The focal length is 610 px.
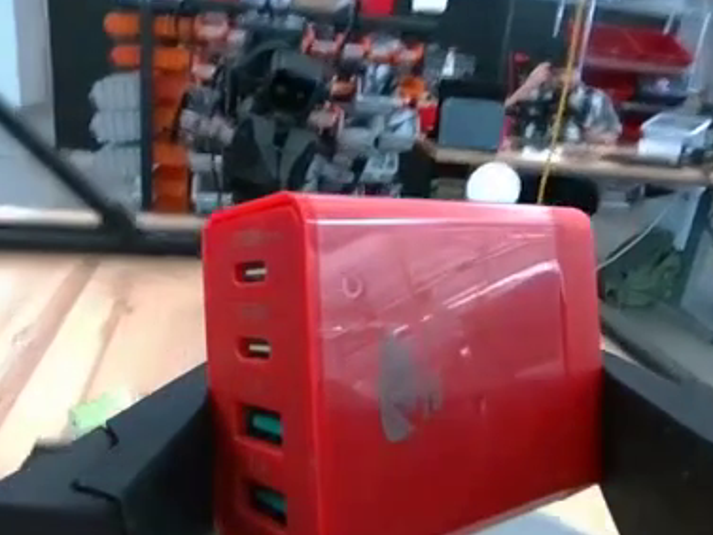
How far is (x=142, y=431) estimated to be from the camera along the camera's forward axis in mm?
71

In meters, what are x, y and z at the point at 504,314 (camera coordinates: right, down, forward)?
(0.021, 0.007, 0.085)

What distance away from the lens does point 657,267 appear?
113.06 inches

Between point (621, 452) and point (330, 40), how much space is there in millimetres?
2240

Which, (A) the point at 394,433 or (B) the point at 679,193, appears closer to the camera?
(A) the point at 394,433

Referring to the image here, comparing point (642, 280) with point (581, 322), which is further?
point (642, 280)

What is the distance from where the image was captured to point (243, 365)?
79mm

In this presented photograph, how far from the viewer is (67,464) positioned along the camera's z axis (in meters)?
0.06

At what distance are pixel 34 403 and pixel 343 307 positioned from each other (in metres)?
0.43

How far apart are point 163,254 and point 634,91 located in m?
3.91

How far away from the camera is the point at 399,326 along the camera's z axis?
77 millimetres

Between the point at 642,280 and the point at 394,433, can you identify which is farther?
the point at 642,280

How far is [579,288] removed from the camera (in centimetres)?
9.3

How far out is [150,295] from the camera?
0.62m

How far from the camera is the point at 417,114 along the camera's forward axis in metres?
2.33

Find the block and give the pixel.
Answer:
(394, 390)

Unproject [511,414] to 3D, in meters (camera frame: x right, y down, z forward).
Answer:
(0.021, 0.020, 0.084)

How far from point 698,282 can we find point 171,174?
9.208 ft
